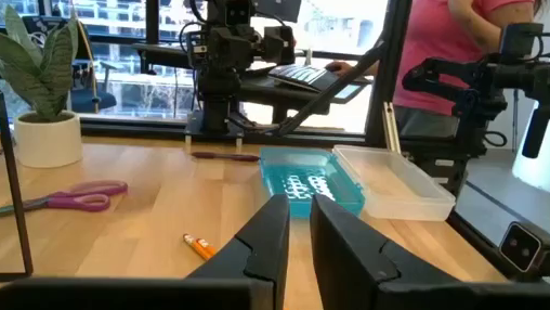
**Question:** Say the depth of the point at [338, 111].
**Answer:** 94.8cm

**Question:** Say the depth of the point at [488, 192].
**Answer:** 291.2cm

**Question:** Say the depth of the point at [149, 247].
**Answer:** 39.2cm

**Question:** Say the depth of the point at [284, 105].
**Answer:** 108.1cm

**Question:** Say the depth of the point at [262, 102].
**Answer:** 110.3cm

